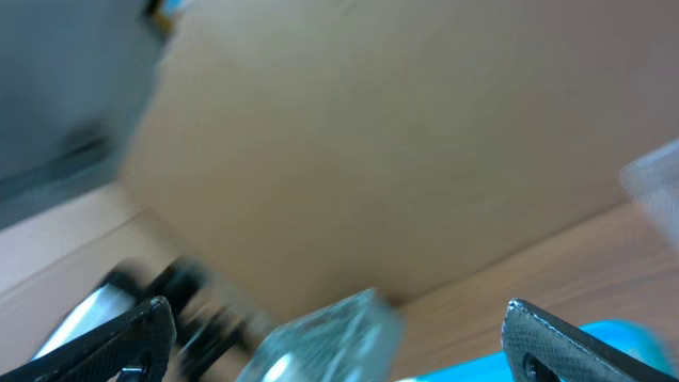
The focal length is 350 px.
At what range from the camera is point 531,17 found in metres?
0.47

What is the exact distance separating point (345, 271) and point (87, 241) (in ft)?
2.34

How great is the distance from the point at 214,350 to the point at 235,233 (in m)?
0.39

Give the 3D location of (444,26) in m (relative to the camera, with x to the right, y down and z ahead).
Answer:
(0.157, -0.246, 0.513)

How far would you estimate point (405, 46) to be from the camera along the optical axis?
544 millimetres

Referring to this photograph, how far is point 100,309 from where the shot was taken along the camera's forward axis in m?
0.47

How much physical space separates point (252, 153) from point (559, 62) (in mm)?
576

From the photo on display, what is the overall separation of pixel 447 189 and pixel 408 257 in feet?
0.62

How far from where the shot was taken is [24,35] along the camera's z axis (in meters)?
2.18

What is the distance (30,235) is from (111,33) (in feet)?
7.56

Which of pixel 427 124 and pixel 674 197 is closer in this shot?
pixel 674 197

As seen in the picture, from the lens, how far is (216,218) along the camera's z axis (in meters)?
0.90

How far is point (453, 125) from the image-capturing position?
0.58 meters

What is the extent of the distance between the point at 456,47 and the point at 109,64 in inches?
120.31

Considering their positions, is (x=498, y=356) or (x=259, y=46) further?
(x=259, y=46)

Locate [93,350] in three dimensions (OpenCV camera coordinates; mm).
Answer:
(-47, 30, 65)

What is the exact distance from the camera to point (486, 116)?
55.8cm

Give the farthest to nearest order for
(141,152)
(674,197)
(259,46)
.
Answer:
(141,152) > (259,46) > (674,197)

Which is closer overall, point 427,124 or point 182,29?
point 427,124

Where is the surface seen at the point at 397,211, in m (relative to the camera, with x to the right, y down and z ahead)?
(0.118, 0.042, 0.700)

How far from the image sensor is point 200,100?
734mm

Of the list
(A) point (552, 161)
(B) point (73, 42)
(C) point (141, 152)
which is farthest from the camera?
(B) point (73, 42)

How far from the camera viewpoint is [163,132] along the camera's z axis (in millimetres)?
815
